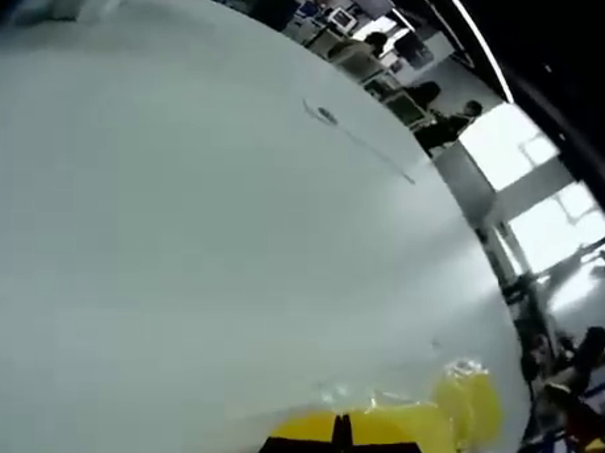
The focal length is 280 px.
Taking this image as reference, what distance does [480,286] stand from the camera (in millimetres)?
518

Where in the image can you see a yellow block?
(396, 423)

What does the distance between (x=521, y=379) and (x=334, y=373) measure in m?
0.618

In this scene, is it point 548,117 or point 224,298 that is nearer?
point 224,298

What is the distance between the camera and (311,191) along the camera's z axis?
0.261 m

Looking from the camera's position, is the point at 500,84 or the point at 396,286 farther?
the point at 500,84

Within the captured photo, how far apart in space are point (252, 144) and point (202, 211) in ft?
0.341

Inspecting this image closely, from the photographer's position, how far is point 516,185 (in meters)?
3.779

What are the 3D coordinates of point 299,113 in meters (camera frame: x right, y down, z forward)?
(-0.008, -0.157, 0.365)

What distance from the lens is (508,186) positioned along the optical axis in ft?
12.756

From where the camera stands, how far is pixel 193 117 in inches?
8.44

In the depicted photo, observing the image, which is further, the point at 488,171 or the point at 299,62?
the point at 488,171

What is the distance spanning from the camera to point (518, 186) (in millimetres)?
3732

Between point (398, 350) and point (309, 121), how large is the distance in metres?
0.308

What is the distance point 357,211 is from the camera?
300 mm

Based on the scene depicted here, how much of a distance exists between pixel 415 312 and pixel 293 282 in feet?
0.501

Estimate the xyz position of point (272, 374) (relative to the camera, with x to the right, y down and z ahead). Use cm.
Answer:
(-1.8, 7.5, 12.8)

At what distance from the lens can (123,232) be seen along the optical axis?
0.404ft
